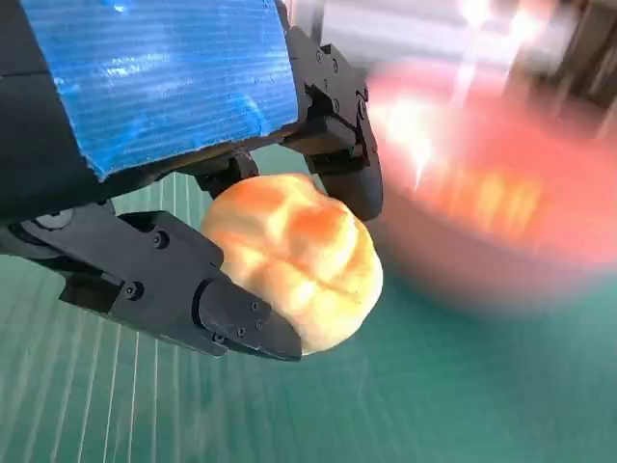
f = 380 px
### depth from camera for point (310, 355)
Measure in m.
Around 0.210 metres.

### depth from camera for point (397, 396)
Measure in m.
Around 0.201 metres.

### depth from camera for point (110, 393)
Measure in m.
Around 0.175 metres.

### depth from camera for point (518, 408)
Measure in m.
Around 0.210 metres.

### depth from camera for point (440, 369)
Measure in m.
Around 0.219 metres.

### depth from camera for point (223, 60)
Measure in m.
Around 0.063 metres.

